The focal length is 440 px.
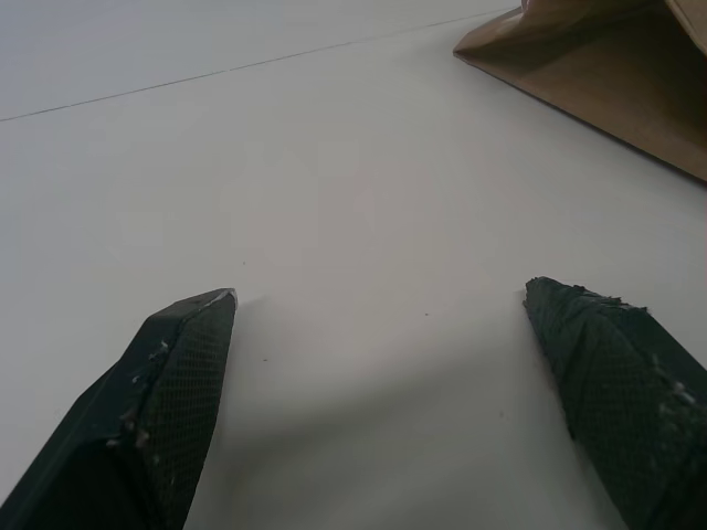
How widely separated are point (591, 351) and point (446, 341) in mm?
37

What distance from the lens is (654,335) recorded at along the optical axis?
0.217 feet

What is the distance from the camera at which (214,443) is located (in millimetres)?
95

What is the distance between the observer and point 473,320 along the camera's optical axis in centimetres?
11.0

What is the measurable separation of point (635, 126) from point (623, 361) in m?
0.121

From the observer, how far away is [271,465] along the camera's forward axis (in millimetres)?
88

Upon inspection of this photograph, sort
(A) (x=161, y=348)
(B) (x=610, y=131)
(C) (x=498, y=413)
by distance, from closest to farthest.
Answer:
(A) (x=161, y=348) → (C) (x=498, y=413) → (B) (x=610, y=131)

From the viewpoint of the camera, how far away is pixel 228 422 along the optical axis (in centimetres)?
9.2

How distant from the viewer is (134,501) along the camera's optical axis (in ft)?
0.191

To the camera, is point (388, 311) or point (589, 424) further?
point (388, 311)

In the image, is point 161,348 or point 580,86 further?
point 580,86

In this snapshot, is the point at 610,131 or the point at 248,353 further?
the point at 610,131

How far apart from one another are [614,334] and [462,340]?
41mm

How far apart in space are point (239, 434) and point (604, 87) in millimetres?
175

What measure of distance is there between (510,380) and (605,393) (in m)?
0.029

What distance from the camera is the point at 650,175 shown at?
0.152 m

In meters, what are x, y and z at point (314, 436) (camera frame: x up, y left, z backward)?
(-0.036, 0.008, -0.092)

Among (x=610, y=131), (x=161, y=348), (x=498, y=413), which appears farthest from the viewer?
(x=610, y=131)

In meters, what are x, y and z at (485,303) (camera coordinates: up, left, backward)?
(-0.009, -0.034, -0.112)

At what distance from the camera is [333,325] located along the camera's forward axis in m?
0.110

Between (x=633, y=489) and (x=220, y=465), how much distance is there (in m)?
0.073

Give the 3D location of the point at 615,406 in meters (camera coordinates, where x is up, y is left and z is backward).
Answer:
(-0.023, -0.042, -0.069)

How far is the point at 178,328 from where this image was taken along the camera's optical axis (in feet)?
0.233
